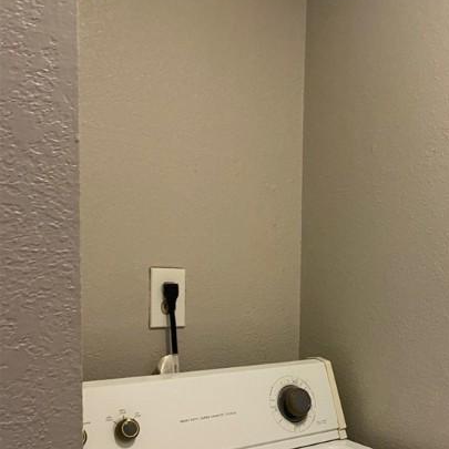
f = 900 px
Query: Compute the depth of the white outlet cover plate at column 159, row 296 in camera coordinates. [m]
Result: 1.817
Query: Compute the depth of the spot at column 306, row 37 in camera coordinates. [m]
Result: 2.011
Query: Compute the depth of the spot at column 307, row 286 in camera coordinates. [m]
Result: 2.044
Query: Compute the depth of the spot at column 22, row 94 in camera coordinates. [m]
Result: 0.922
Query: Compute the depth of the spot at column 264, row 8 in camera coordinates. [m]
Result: 1.931
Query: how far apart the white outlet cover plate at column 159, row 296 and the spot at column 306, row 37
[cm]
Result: 68.6
